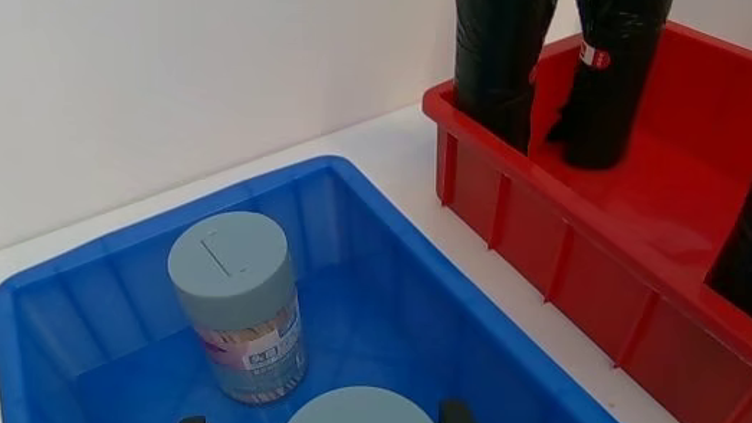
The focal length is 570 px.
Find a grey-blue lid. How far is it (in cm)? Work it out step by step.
Location: (229, 264)
Edge pixels: (173, 280), (289, 261)
Apparent size = √((289 - 173)² + (280 - 261)²) = 118 px
True size ≈ 4.5 cm
Distance from the camera = focal length × true size / apparent size = 570 × 4.5 / 118 = 21.7 cm
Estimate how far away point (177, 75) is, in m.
0.36
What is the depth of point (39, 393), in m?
0.22
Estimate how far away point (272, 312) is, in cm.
22.5
